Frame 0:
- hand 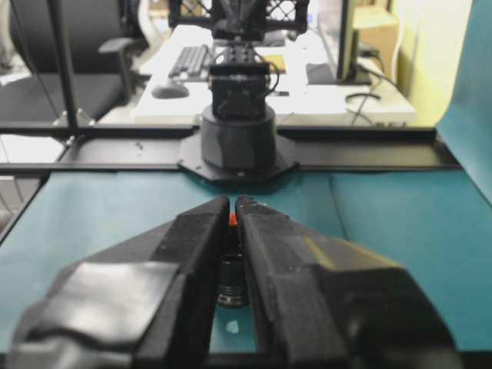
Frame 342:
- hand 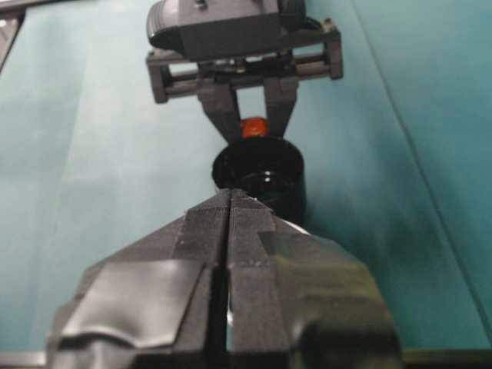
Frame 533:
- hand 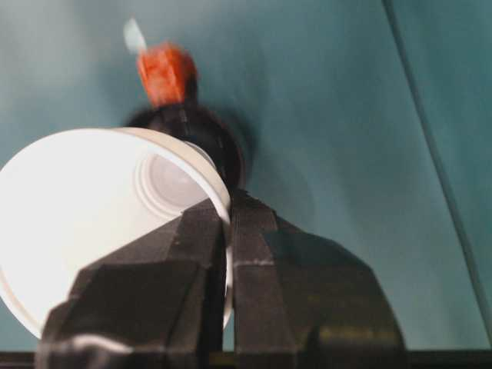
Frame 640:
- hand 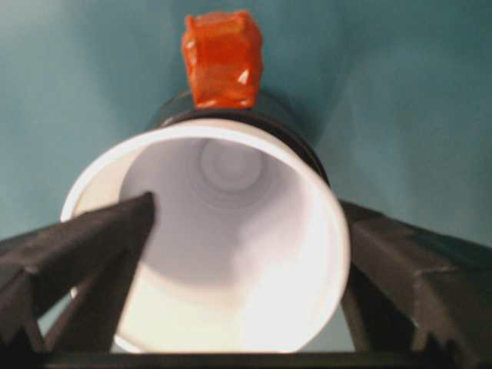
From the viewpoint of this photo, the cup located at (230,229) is 18.8 cm away.
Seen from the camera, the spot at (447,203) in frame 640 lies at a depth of 22.7 cm.
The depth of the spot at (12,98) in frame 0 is 180.8 cm.
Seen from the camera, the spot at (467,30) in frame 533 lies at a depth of 29.1 cm.
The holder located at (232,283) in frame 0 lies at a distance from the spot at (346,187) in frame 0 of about 33.0 cm.
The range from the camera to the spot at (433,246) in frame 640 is 7.8 cm.
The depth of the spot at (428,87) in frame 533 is 29.9 cm.
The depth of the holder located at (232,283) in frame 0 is 52.6 cm.
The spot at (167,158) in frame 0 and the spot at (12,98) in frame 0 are 125.7 cm apart.
